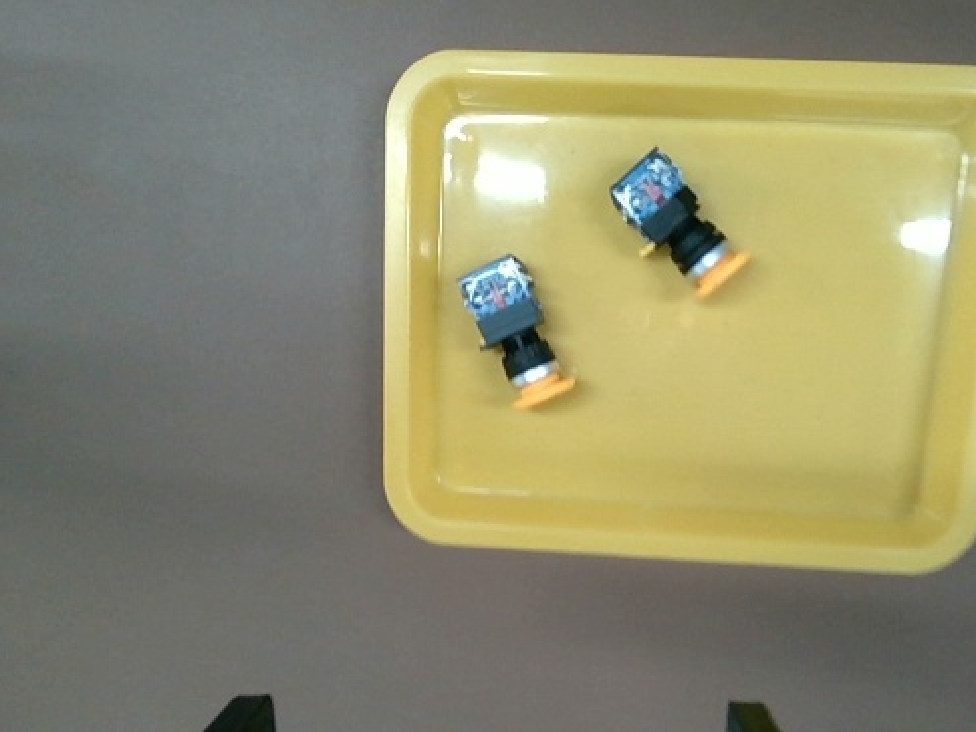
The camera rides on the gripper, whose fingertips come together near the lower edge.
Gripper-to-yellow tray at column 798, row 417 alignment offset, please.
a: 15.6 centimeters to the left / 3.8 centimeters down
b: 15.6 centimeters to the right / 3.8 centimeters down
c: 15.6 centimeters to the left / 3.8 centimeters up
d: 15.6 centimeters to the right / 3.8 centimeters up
d
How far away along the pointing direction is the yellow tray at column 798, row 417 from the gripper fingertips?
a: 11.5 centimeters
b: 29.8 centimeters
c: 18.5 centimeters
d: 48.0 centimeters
b
